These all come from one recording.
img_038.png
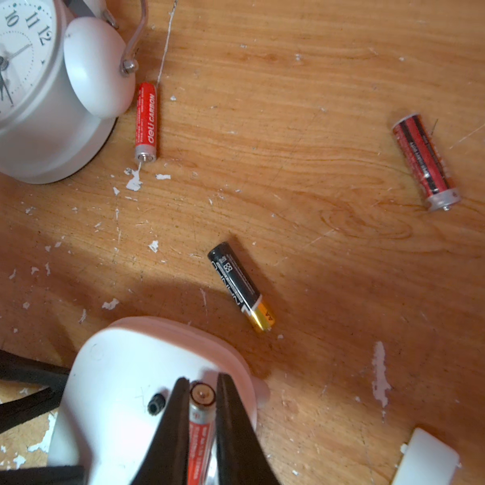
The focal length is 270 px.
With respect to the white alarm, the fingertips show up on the right side of the frame.
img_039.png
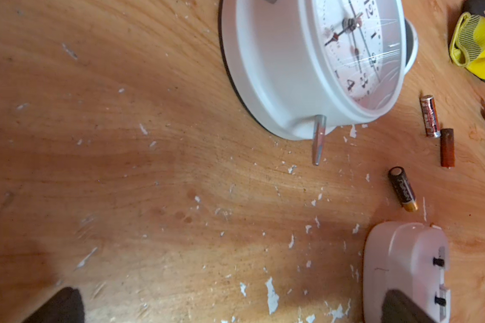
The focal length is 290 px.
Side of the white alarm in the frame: right.
